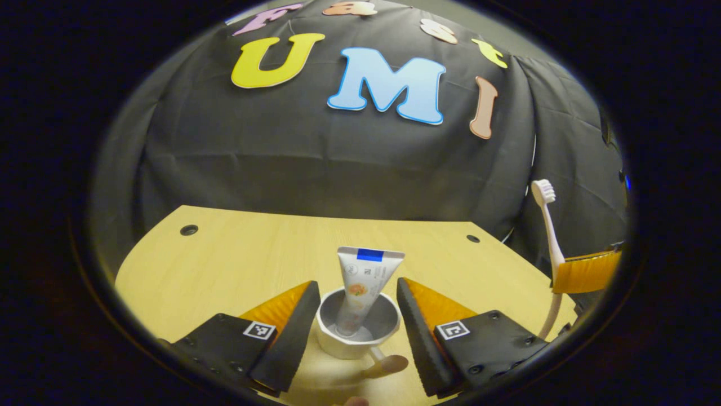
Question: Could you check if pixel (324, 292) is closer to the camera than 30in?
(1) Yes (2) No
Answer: (1)

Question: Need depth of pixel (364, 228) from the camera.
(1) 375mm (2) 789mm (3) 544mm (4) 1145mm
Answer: (3)

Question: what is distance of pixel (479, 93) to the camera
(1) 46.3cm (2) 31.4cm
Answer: (1)

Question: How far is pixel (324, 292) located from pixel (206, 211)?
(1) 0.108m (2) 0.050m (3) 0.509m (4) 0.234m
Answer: (3)

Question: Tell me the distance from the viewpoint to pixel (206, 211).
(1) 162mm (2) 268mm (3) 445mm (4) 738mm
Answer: (3)

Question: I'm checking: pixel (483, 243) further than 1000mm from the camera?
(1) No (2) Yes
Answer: (1)

